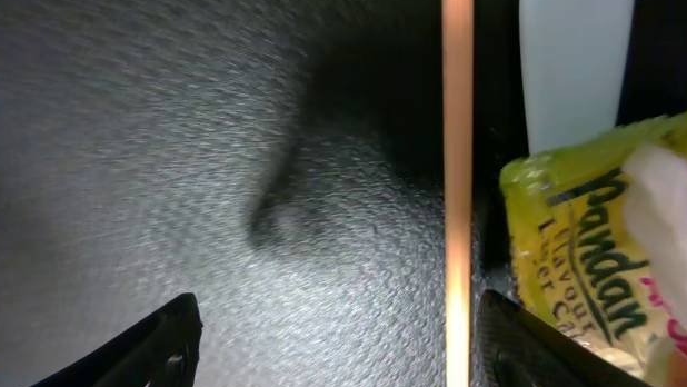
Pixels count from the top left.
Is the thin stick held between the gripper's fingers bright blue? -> No
Estimate the camera's range to the point at (x=67, y=36). I need it in millimeters. -> 103mm
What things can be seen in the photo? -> A thin wooden stick, a yellow printed wrapper, a pale flat object, a dark textured surface and black gripper fingers
How far is the point at (x=231, y=230) from me, looking through this camera, in millimeters? -> 115mm
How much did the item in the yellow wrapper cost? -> Can't tell from the photo
